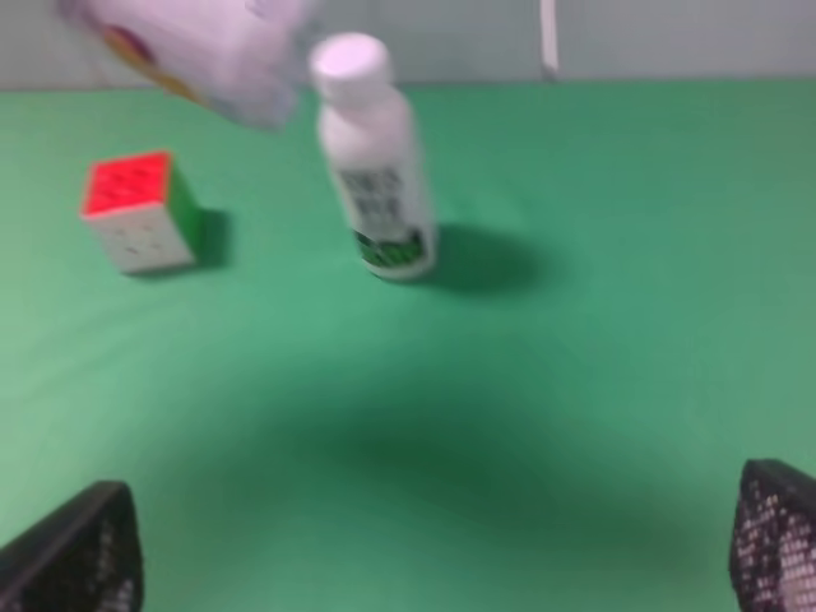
**Question:** Do we move right or left to line up with the puzzle cube at <143, 213>?
**Answer:** Compared with the jaws, the puzzle cube at <143, 213> is off to the left.

**Question:** find the forward offset of the puzzle cube at <143, 213> from the fingertips along the gripper's pointing direction
I need it in metres.
**Answer:** Moving straight along its axis, the tool tip reaches the level of the puzzle cube at <143, 213> after 0.386 m.

